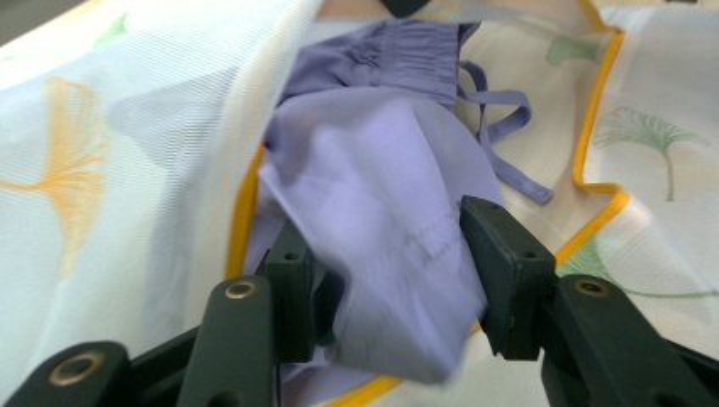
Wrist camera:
In this photo, of the lilac woven garment seen at (382,195) and the surface at (670,153), the more distant one is the surface at (670,153).
In this photo, of the surface at (516,185) and the surface at (423,206), the more distant one is the surface at (516,185).
In this photo, of the surface at (548,29) and the surface at (312,167), the more distant one is the surface at (548,29).
The surface at (424,150) sits 9.9cm from the camera.
In camera coordinates, the surface at (306,197) has a depth of 9.0cm.
